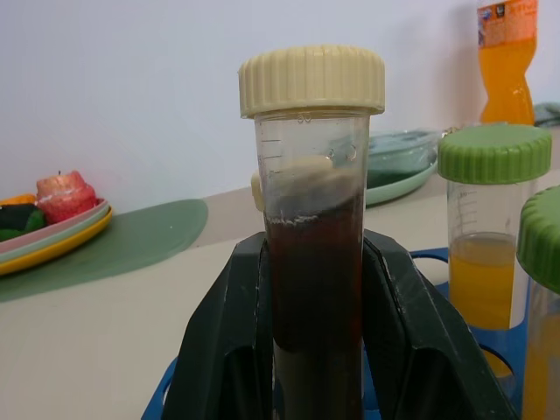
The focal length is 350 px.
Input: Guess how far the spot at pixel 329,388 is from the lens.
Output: 8.4cm
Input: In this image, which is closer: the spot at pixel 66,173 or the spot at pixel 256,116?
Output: the spot at pixel 256,116
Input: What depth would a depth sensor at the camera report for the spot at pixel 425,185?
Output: 40.4cm
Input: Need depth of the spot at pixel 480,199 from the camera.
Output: 11.4cm
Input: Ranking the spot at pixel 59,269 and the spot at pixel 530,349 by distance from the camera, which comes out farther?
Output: the spot at pixel 59,269
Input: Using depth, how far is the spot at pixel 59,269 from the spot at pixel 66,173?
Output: 18.8cm
